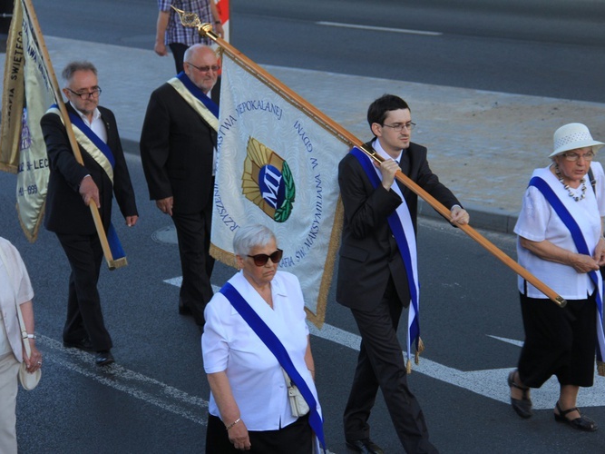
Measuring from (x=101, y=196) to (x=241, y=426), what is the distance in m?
5.60

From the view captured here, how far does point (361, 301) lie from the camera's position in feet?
37.1

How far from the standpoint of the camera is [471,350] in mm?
14629

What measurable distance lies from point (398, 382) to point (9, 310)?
2110 mm

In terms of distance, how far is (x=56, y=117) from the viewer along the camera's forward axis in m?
14.1

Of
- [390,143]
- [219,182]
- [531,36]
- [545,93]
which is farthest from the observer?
[531,36]

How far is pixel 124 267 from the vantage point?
59.9 feet

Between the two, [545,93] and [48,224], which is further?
[545,93]

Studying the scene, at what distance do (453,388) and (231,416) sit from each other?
466 cm

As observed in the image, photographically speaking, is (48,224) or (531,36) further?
(531,36)

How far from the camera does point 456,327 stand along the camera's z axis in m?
15.4

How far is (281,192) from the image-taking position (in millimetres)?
12743

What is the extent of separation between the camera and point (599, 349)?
491 inches

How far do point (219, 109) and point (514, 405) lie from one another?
341cm

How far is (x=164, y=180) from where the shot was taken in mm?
15245

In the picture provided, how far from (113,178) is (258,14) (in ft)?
108

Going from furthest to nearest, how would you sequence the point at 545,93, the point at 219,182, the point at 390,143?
the point at 545,93 → the point at 219,182 → the point at 390,143

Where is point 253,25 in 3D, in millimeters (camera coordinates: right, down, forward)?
(-1026, -4208, 44066)

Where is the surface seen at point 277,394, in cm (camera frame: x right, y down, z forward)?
(-11, 73, 918)

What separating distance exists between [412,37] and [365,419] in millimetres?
28814

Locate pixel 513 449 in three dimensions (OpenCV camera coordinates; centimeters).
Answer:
(120, 126, 1192)

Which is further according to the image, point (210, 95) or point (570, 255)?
point (210, 95)

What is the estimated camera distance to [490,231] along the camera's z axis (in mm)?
20057
